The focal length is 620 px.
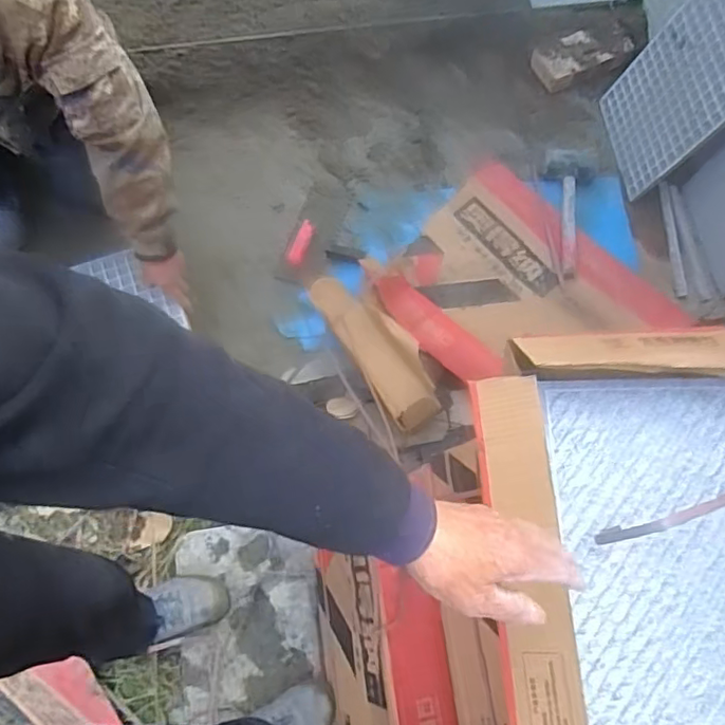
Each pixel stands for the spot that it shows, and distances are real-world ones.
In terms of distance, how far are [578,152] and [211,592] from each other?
4.240 ft

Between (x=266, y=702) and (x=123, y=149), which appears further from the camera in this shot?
(x=266, y=702)

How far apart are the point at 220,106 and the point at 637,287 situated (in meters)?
1.133

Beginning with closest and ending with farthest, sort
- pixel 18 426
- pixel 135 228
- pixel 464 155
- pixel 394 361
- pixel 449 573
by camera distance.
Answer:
pixel 18 426 → pixel 449 573 → pixel 135 228 → pixel 394 361 → pixel 464 155

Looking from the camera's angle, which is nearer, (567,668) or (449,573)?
(449,573)

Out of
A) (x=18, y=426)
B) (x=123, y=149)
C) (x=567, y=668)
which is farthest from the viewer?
(x=123, y=149)

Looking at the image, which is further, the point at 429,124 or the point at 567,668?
the point at 429,124

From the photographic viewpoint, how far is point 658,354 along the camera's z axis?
0.644 meters

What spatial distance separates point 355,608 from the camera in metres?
1.015

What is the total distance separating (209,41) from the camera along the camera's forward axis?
158.4 cm

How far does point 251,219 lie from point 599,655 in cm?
123.0

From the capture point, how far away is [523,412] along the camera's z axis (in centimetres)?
63.6

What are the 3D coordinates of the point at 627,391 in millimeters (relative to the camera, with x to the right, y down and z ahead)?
(297, 33, 691)

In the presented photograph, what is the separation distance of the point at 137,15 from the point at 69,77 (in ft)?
2.718

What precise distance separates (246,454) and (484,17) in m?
1.616

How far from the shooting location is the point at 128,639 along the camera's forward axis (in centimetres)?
112.2

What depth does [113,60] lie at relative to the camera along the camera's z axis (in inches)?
38.38

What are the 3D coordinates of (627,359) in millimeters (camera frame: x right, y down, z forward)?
(272, -3, 635)

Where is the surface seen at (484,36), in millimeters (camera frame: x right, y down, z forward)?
(318, -850, 1608)

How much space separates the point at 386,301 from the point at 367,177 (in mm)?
386

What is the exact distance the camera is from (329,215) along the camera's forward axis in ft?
5.008

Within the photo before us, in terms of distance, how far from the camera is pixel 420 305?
1.383 meters

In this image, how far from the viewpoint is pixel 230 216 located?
1.532 m
